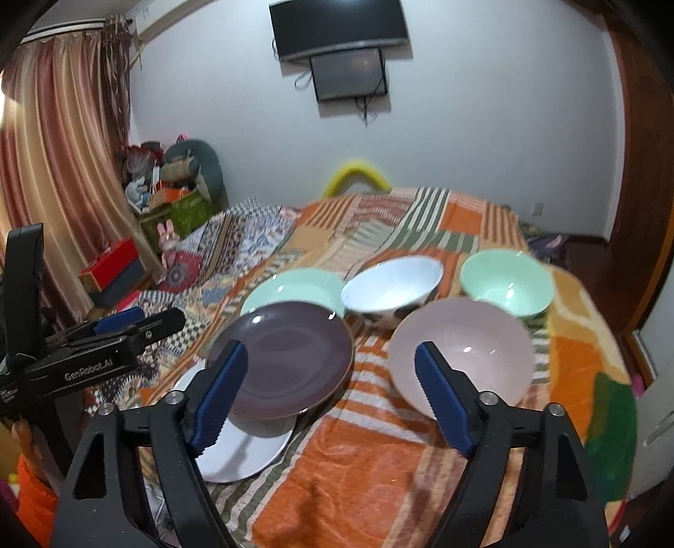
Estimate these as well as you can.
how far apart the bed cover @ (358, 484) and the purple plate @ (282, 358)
7 inches
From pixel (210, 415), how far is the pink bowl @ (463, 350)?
11 inches
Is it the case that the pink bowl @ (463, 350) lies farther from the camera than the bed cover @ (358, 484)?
yes
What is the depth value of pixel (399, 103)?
47 inches
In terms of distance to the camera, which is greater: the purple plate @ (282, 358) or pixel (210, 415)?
the purple plate @ (282, 358)
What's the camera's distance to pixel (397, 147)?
53 inches
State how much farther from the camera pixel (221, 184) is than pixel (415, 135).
9 inches
